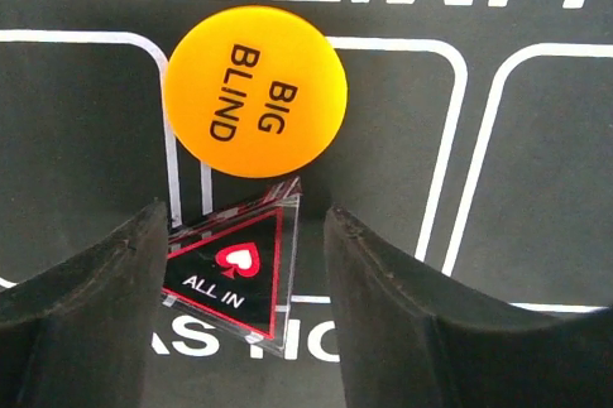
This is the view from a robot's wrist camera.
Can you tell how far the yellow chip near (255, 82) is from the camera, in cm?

13.0 centimetres

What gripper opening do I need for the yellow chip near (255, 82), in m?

0.048 metres

